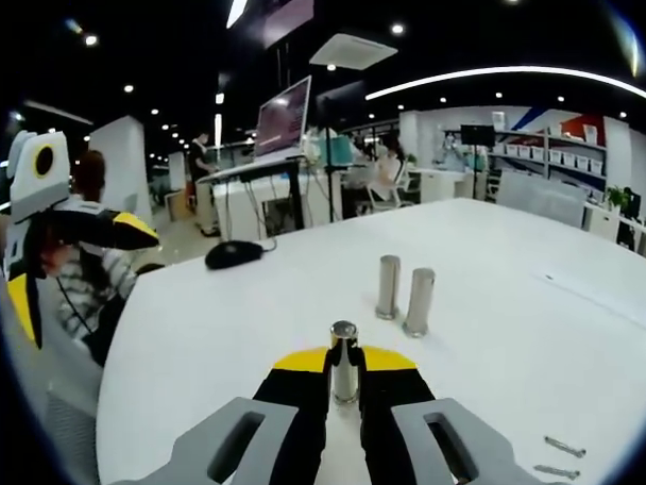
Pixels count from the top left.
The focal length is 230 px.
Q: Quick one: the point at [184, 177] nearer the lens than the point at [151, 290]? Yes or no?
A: no
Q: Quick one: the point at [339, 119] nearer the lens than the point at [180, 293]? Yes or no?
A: no
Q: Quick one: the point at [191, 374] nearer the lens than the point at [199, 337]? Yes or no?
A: yes
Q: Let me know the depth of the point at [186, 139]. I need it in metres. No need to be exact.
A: approximately 4.36 m
